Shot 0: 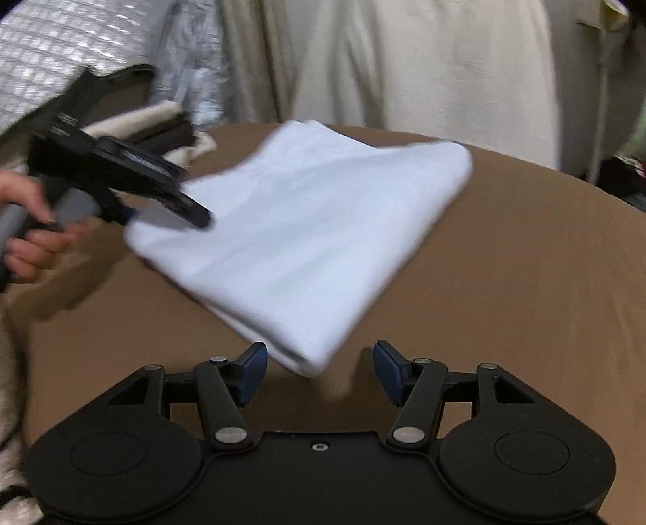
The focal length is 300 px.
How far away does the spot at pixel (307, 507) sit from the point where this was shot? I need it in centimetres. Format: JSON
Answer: {"answer_cm": 4.0}
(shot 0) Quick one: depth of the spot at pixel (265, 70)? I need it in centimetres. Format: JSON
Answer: {"answer_cm": 96.1}
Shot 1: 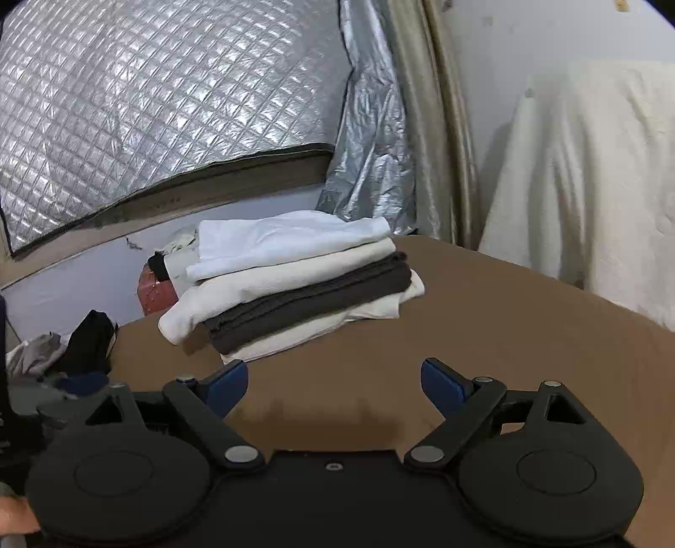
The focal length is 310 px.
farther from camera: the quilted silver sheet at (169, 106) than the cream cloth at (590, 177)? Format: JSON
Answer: {"answer": true}
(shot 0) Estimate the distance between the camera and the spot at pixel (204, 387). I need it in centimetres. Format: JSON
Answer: {"answer_cm": 7.9}
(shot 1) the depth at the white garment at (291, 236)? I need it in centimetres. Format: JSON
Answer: {"answer_cm": 48.7}
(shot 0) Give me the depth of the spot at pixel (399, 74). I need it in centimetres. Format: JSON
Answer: {"answer_cm": 58.2}
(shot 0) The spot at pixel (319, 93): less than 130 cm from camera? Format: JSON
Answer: {"answer": true}
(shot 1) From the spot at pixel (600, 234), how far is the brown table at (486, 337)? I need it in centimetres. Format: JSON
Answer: {"answer_cm": 38.2}
